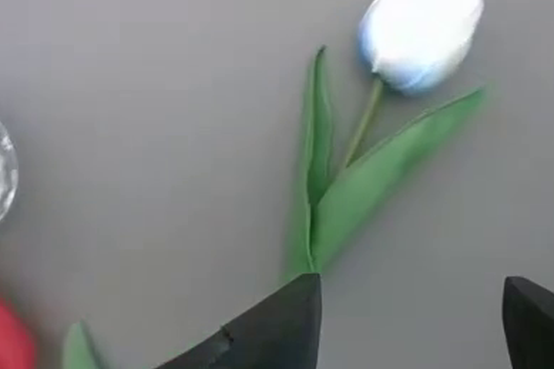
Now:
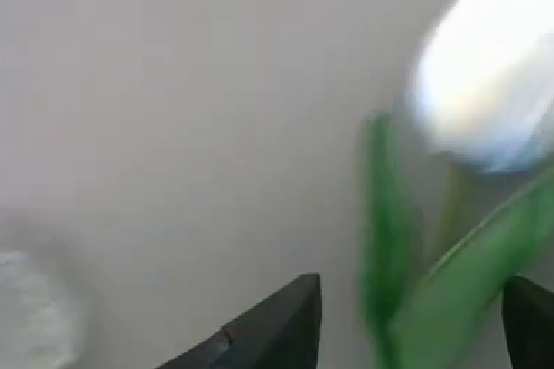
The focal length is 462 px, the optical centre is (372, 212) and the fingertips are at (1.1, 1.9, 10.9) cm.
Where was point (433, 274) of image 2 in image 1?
[356, 164]
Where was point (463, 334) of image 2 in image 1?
[368, 210]
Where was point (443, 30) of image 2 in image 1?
[384, 0]
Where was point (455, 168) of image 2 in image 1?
[381, 82]
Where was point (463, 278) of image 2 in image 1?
[379, 169]
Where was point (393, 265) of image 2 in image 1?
[320, 156]
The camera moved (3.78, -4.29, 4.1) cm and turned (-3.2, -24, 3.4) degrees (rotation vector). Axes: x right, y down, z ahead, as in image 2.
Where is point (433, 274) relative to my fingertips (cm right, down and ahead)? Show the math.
Match in image 1: (356, 164)
Lens distortion: small
Without the rotation = (356, 164) rotated by (3.2, 24, -3.4) degrees = (555, 128)
Disparity in y = 128 − 274 = -146 px
Pixels from centre = 128 − 212 = -84 px
Depth = (focal length × move down − pixels from centre × move ahead) ÷ disparity = (462 × (-4.29) − (-84) × 4.1) ÷ (-146) = (-1981.98 − (-344.4)) ÷ (-146) = -1637.58 ÷ (-146) = 11.2 cm
Right of the camera = (x − centre x) × depth ÷ focal length = (433 − 372) × 11.2 ÷ 462 = 1.5 cm
Down from the camera = (y − centre y) × depth ÷ focal length = (274 − 212) × 11.2 ÷ 462 = 1.5 cm
From the fingertips = (right, down, depth) − fingertips = (1.5, 1.5, 11.2) − (1.1, 1.9, 10.9) = (0.4, -0.4, 0.3) cm
Is that point where the fingertips would close? yes
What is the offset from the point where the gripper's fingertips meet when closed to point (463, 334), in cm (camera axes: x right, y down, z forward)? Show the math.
Match in image 1: (368, 210)
Lens distortion: small
Without the rotation = (368, 210) rotated by (3.2, 24, -3.4) degrees = (572, 177)
Disparity in y = 177 − 334 = -157 px
Pixels from centre = 177 − 212 = -35 px
Depth = (focal length × move down − pixels from centre × move ahead) ÷ disparity = (462 × (-4.29) − (-35) × 4.1) ÷ (-157) = (-1981.98 − (-143.5)) ÷ (-157) = -1838.48 ÷ (-157) = 11.7 cm
Right of the camera = (x − centre x) × depth ÷ focal length = (463 − 372) × 11.7 ÷ 462 = 2.3 cm
Down from the camera = (y − centre y) × depth ÷ focal length = (334 − 212) × 11.7 ÷ 462 = 3.1 cm
From the fingertips = (right, down, depth) − fingertips = (2.3, 3.1, 11.7) − (1.1, 1.9, 10.9) = (1.2, 1.2, 0.8) cm
Is that point where the fingertips would close? maybe
